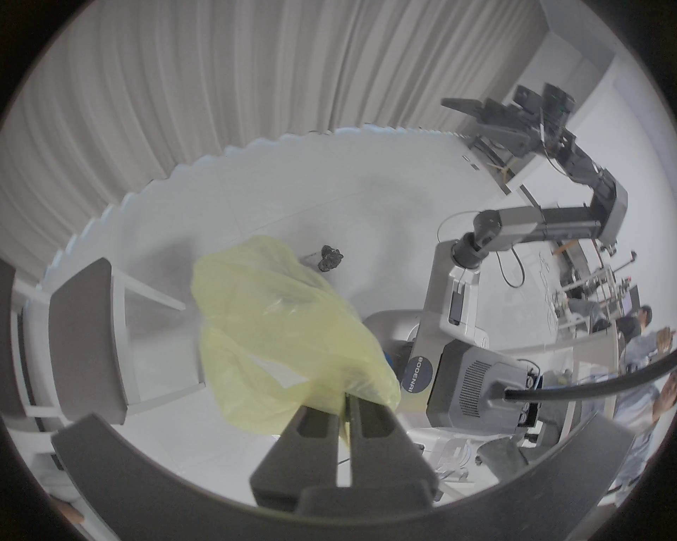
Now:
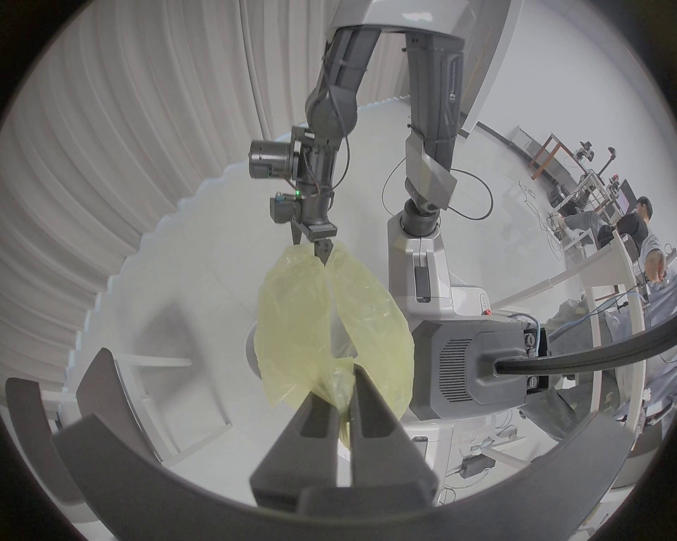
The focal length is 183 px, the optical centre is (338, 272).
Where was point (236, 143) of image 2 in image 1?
[303, 116]
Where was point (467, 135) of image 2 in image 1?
[508, 193]
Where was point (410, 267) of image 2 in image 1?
[449, 290]
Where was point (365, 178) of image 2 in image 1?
[410, 196]
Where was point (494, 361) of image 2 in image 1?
[505, 389]
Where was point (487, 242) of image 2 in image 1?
[495, 296]
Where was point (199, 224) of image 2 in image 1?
[241, 176]
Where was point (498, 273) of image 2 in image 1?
[496, 327]
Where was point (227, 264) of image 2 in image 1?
[257, 225]
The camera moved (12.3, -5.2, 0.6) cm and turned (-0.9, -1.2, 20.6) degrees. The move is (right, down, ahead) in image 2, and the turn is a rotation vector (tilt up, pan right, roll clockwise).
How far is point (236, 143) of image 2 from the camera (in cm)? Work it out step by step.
Same point in image 1: (303, 116)
Lens distortion: too large to triangulate
Depth ≈ 106.3 cm
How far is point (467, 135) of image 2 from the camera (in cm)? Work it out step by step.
Same point in image 1: (508, 193)
Lens distortion: too large to triangulate
Depth ≈ 167.4 cm
